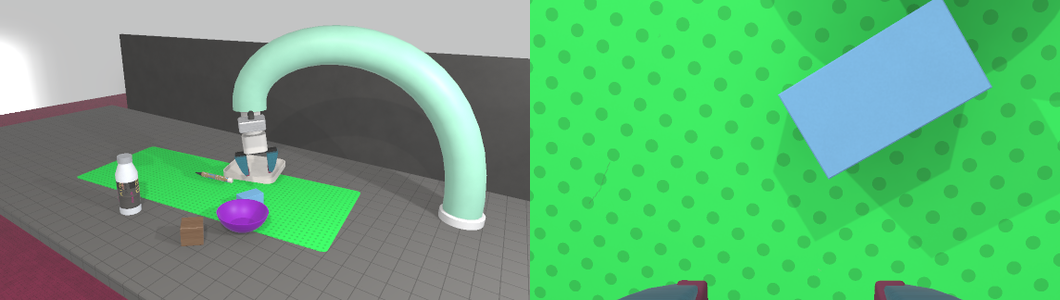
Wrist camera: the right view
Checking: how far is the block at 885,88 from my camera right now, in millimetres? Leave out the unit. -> 149
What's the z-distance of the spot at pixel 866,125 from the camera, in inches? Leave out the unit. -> 5.9
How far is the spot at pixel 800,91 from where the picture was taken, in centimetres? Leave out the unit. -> 15.2
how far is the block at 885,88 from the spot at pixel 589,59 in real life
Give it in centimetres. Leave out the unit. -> 11.5
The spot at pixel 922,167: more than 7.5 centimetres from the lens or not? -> Yep.
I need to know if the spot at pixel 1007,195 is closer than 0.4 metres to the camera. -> Yep.
